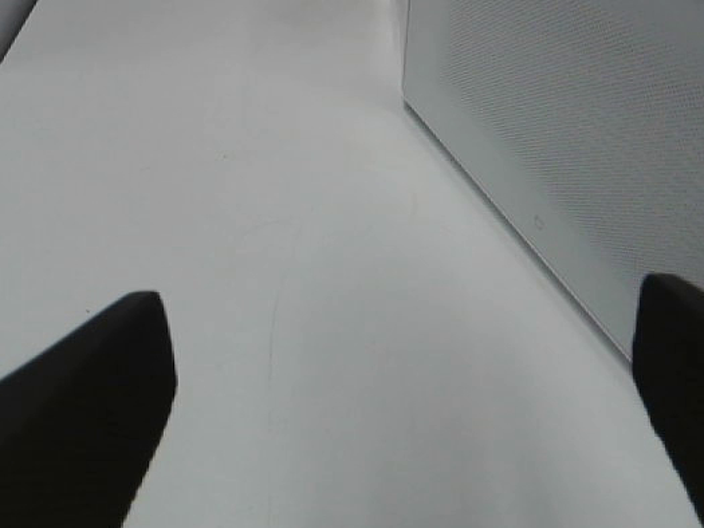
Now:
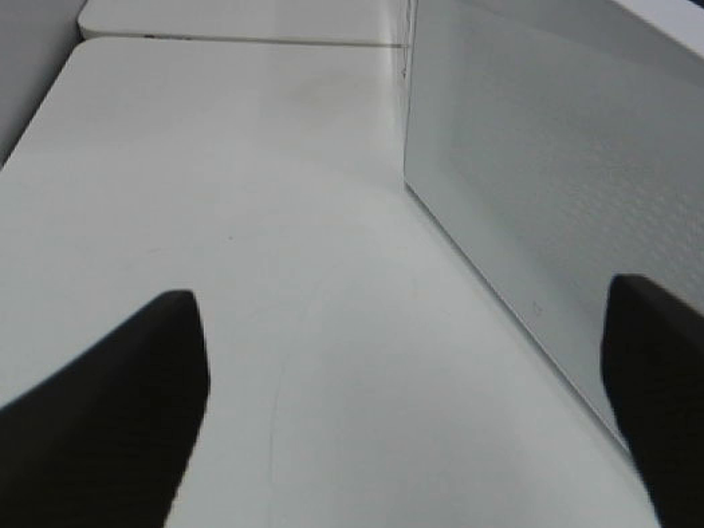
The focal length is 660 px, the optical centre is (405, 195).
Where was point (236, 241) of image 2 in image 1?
[230, 160]
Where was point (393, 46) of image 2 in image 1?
out of view
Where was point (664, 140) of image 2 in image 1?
[679, 28]
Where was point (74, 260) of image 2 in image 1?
[64, 178]
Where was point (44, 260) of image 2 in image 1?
[34, 178]
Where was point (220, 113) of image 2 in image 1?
[211, 31]
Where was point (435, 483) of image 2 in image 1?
[434, 392]
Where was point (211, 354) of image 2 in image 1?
[207, 270]
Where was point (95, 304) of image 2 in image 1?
[87, 222]
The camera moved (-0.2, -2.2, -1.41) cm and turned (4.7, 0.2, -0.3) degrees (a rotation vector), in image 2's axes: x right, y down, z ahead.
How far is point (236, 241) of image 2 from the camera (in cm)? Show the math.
Same point in image 1: (230, 160)
Lens distortion: small
Corrected for the turn = (230, 160) rotated by (-4.7, -0.2, 0.3) degrees = (228, 213)
Parallax in y = 213 - 241 = -28 px
Pixels from centre = 213 - 195 = 18 px
Depth = (focal length · move down - pixels from centre · move ahead) / parallax = (660 · (-2.2) - 18 · (-1.41)) / (-28) = (-1452 - (-25.38)) / (-28) = -1426.62 / (-28) = 51.0 cm
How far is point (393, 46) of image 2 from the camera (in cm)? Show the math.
Same point in image 1: out of view, so can't triangulate
Depth ≈ 73.1 cm
